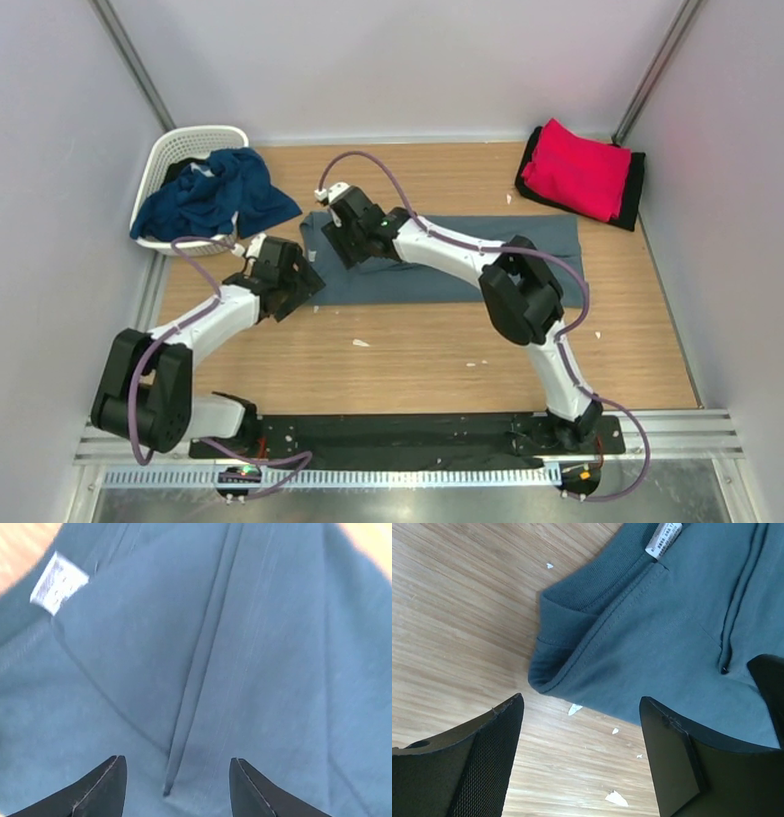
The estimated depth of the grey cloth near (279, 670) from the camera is 8 inches.
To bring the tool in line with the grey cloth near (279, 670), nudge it right.
